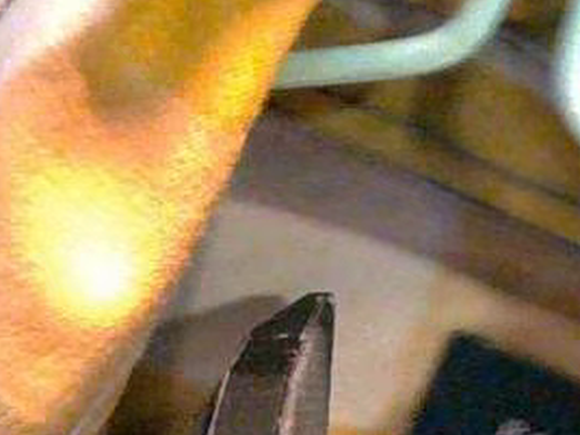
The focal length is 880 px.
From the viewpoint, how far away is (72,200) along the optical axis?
0.263 feet

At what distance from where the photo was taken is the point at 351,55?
8.5cm

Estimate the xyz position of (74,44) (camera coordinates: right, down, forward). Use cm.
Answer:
(-1.8, -1.4, 7.6)

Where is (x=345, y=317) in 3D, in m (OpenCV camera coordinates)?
(0.008, 0.013, 0.119)

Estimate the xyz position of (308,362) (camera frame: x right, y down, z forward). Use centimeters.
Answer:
(0.2, 1.5, 9.0)

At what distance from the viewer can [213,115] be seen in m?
0.081

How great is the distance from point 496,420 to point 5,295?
65 millimetres

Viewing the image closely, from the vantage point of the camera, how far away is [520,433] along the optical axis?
114 mm

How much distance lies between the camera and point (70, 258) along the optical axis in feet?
0.267

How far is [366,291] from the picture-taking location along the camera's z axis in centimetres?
11.8

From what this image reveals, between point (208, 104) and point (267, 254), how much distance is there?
0.133 feet

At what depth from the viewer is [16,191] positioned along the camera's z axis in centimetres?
8.0

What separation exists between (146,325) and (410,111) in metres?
0.044

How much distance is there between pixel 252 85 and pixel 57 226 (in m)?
0.021

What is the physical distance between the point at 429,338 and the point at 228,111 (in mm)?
52

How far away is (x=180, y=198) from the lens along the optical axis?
0.272 feet

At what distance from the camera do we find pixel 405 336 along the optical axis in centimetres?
11.8
